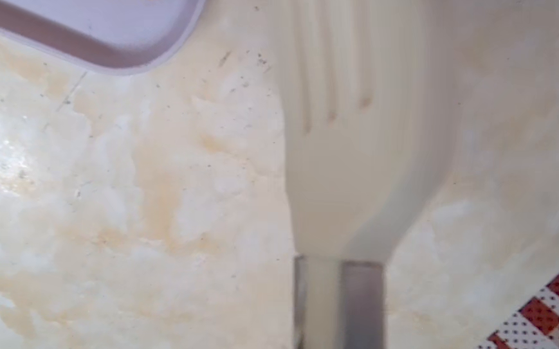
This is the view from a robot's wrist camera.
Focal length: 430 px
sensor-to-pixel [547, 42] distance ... 271 millimetres
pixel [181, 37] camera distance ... 175 millimetres
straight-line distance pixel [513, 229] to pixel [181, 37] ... 262 millimetres
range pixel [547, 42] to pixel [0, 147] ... 284 millimetres
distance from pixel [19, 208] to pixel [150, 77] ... 90 millimetres
